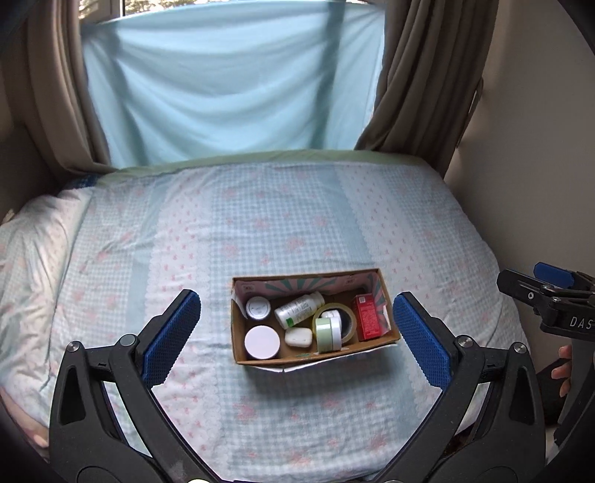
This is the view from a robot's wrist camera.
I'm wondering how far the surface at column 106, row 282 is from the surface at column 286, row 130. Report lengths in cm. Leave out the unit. 95.1
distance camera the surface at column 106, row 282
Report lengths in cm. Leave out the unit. 46.7
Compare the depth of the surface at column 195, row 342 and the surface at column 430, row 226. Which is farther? surface at column 430, row 226
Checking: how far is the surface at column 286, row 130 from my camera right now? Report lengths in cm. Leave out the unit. 100.8
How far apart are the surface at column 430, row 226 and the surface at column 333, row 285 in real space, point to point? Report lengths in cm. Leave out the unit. 43.5
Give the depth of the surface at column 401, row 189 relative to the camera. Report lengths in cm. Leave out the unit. 77.8
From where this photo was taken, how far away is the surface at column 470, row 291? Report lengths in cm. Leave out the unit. 53.8
